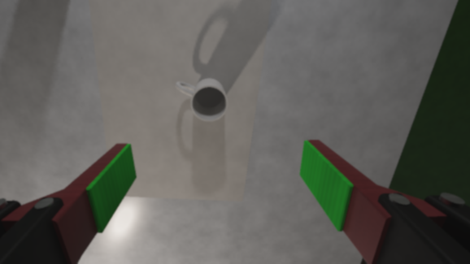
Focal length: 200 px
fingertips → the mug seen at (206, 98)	13 inches.
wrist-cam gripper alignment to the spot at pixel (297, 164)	Right: 8 inches, down: 8 inches.
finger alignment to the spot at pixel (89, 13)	Left: 9 inches, up: 5 inches.
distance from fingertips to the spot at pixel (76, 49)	17 inches.
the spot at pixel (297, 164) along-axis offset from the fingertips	13 inches.
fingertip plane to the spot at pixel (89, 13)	13 inches.
